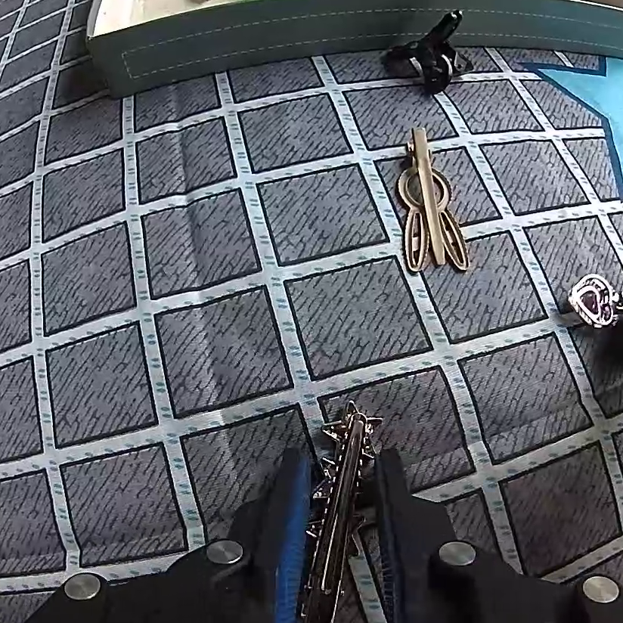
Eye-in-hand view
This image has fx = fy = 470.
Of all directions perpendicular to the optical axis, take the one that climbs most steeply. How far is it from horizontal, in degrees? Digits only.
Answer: 22
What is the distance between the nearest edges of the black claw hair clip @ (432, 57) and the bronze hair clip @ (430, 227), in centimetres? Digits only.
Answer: 3.2
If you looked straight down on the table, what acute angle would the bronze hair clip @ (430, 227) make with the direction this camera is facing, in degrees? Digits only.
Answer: 2
